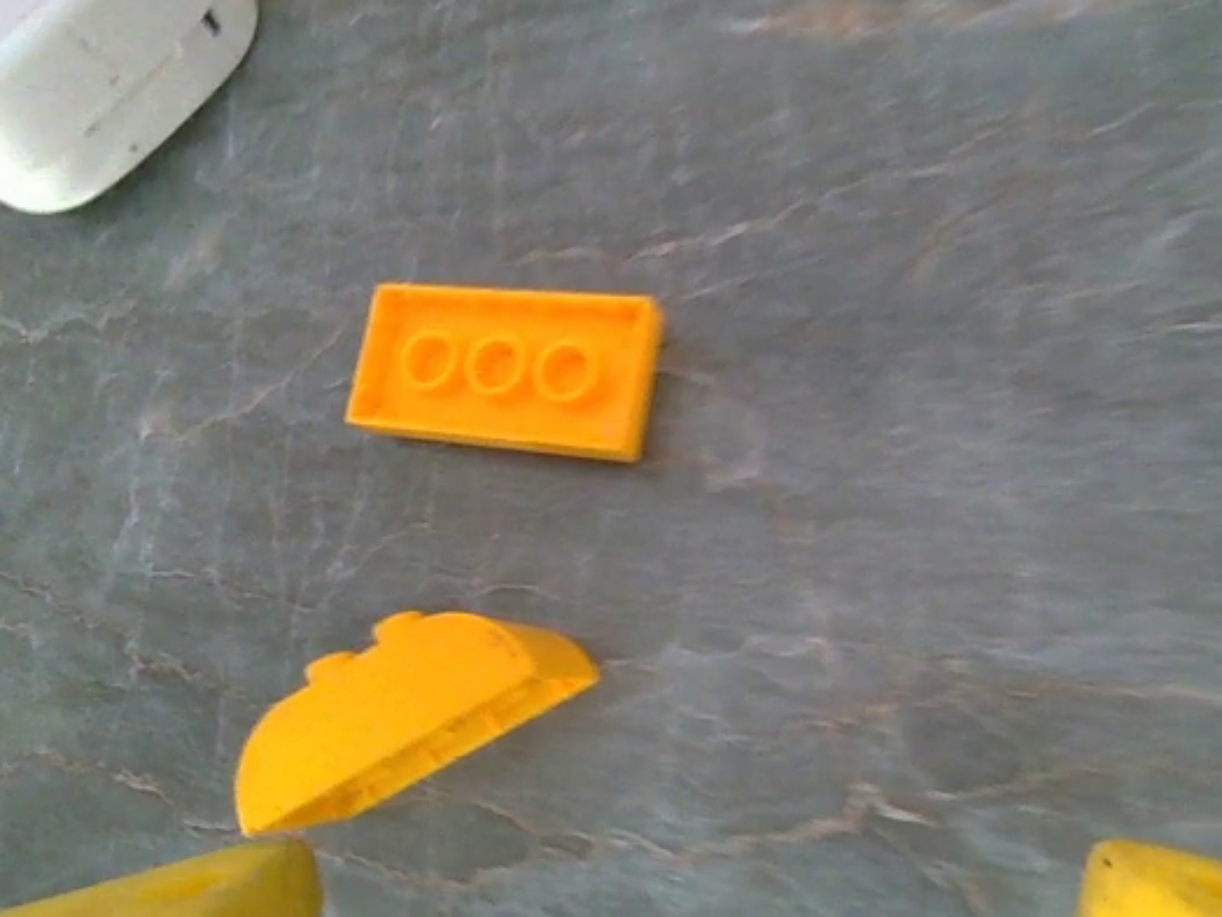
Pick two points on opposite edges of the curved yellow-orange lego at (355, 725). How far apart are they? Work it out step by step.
Physical span ~ 6.2 cm
Endpoints: (237, 790), (534, 628)
Apparent span = sqrt((534 - 237)**2 + (790 - 628)**2) = 338 px
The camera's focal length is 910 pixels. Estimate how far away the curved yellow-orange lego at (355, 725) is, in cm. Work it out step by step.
Distance = focal length * physical span / apparent span = 910 * 6.2 / 338 = 16.7 cm
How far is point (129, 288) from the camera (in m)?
0.235
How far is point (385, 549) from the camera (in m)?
0.202
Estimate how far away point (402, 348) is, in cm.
19.6
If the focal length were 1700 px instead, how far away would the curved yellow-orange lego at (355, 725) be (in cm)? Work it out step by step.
Distance = focal length * physical span / apparent span = 1700 * 6.2 / 338 = 31.2 cm
